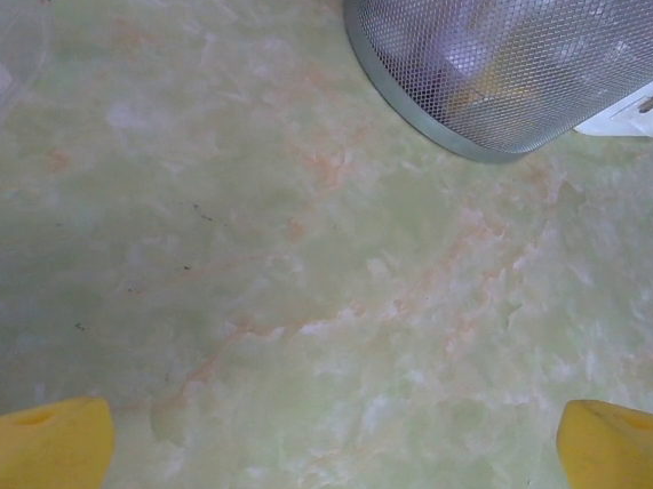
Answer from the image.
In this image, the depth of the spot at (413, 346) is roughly 261 millimeters.
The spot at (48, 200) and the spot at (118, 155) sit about 40 millimeters from each other.
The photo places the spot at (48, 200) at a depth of 205 millimeters.
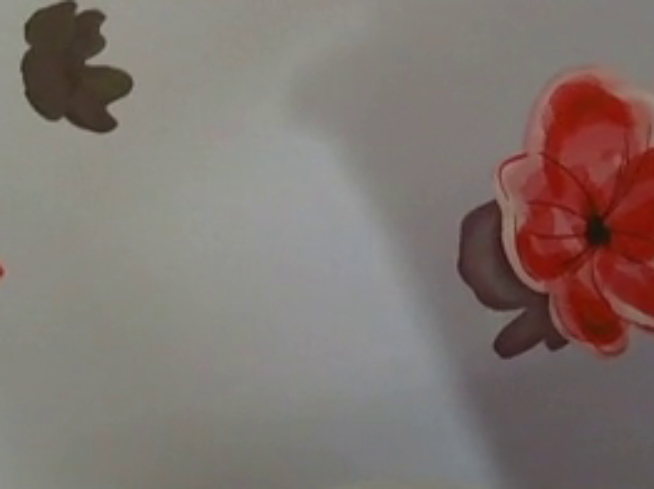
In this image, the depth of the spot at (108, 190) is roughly 319 millimeters.
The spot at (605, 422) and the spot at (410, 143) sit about 156 millimeters from each other.
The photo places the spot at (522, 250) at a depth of 334 millimeters.
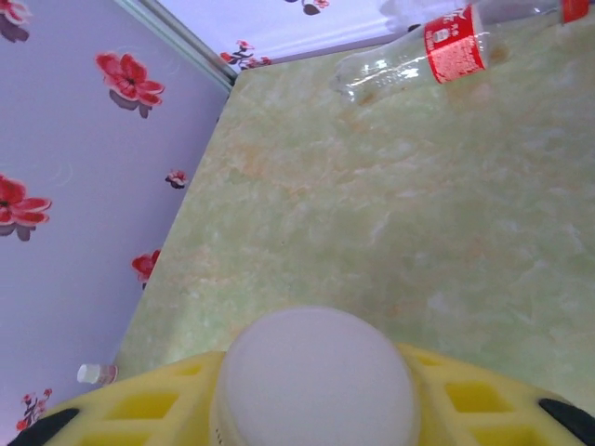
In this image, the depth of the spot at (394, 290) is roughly 349 millimeters.
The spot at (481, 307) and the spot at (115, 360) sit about 568 millimeters from each other.
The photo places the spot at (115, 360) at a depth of 597 millimeters.
